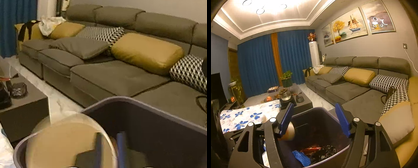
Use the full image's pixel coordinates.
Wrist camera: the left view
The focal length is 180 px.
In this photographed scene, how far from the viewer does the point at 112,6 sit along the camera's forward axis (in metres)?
2.18

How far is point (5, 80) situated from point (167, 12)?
1.69 m

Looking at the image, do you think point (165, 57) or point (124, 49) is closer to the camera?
point (165, 57)

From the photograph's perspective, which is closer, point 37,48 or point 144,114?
point 144,114

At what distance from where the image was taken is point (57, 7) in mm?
3067

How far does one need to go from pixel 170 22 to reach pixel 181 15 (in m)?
0.22

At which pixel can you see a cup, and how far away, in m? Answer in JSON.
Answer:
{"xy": [60, 148], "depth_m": 0.130}

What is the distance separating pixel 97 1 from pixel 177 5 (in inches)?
48.48

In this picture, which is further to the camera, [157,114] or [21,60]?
[21,60]

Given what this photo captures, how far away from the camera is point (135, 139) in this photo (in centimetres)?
33.4

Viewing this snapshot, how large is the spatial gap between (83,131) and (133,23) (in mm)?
1905

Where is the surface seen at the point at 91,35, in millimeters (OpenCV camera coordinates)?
(-138, -540, 1956)

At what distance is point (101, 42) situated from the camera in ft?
5.80

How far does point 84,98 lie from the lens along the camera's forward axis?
1441 millimetres

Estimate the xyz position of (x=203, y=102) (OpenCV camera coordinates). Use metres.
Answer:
(0.640, 0.111, 1.015)

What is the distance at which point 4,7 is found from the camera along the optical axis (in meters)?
2.60

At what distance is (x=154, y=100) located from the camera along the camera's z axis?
1.00m

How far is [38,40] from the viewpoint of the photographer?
2.24 m
